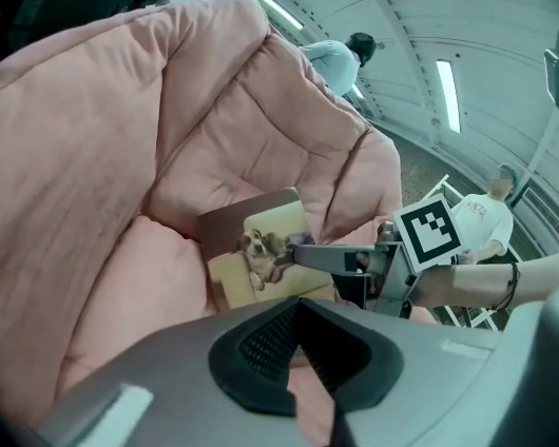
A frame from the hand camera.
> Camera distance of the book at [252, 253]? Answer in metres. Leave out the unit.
0.219
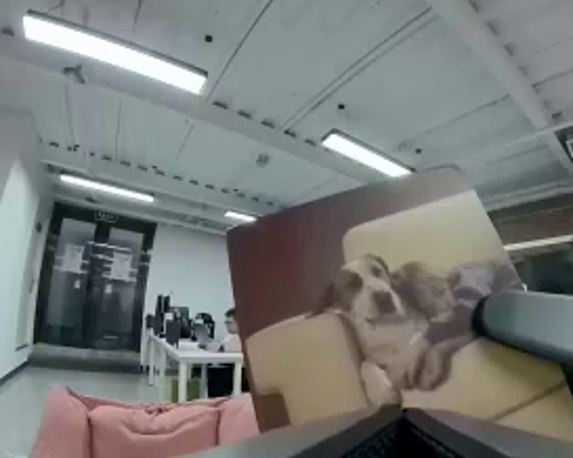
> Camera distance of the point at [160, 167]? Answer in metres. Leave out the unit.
4.122
